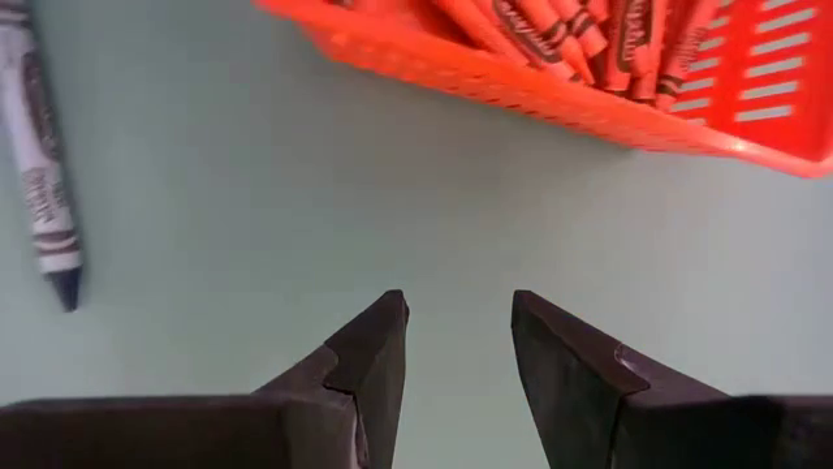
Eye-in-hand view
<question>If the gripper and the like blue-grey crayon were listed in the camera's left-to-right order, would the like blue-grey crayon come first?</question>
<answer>Yes</answer>
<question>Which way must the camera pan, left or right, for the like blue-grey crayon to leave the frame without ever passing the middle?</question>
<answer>Right</answer>
